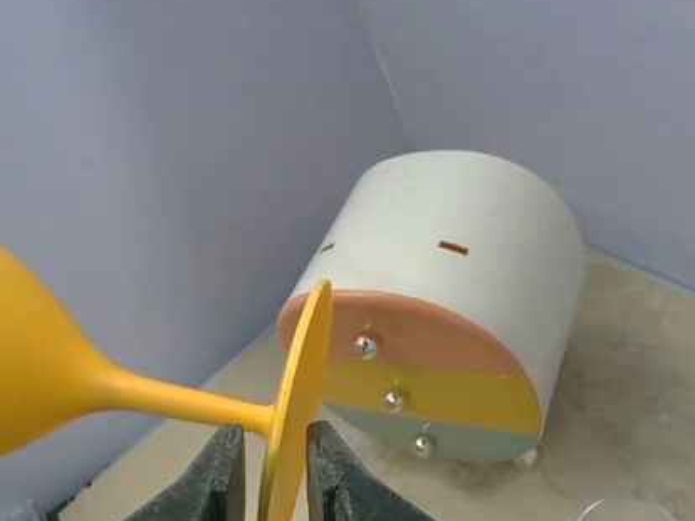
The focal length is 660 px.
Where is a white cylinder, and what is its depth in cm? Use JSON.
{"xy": [454, 254], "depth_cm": 49.1}
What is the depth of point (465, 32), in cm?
68.6
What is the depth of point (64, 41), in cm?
66.6
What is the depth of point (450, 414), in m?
0.56
